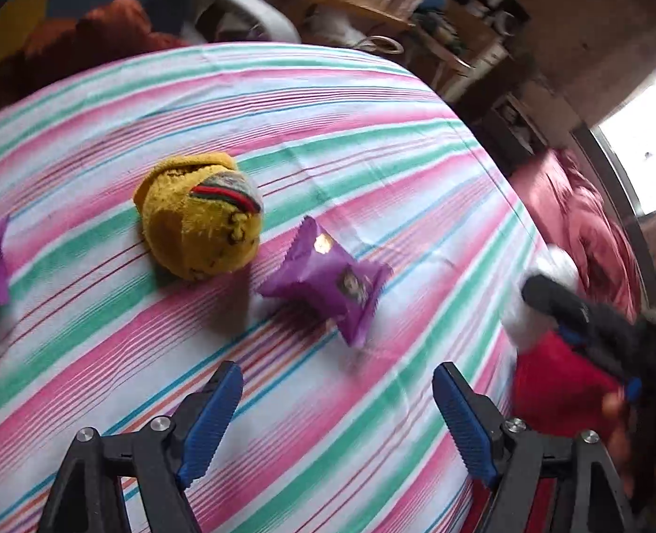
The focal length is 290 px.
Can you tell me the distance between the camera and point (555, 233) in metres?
0.680

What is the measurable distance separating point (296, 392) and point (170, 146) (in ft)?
0.609

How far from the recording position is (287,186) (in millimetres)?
204

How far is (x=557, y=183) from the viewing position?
40.47 inches

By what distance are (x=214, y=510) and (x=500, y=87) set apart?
2617 mm

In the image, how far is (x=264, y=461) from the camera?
12.3 cm

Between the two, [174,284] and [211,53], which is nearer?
[174,284]

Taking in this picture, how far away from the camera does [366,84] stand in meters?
0.338

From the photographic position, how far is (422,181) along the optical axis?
0.937ft

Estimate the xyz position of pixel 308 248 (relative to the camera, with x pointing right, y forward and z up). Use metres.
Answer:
(-0.011, 0.164, 0.010)

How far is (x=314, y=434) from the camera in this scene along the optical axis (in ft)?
0.461

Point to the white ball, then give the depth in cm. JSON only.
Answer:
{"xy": [529, 324], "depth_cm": 12.8}

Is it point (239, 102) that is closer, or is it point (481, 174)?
point (239, 102)

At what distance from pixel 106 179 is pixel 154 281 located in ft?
0.275

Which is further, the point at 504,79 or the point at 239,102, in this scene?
the point at 504,79

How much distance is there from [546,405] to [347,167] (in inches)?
11.12

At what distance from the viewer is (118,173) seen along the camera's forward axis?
0.485 ft

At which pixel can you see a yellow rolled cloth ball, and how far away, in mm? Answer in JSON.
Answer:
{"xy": [200, 218], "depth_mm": 120}

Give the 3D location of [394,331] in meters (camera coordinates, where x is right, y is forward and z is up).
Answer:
(0.046, 0.192, -0.045)

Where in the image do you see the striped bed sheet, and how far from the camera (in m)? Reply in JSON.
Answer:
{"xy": [339, 112], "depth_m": 0.274}
